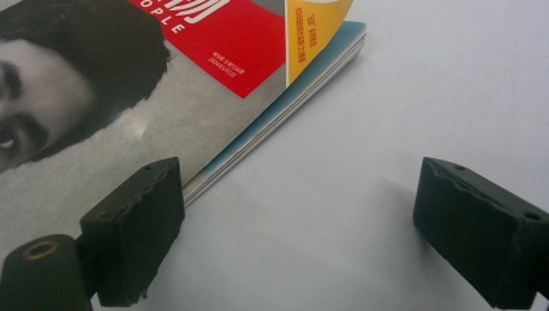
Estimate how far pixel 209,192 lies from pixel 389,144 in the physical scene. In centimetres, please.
8
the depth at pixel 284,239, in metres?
0.10
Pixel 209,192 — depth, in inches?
4
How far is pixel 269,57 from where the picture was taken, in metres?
0.14
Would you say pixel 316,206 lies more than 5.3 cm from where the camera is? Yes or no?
yes
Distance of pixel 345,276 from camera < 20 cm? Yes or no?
yes
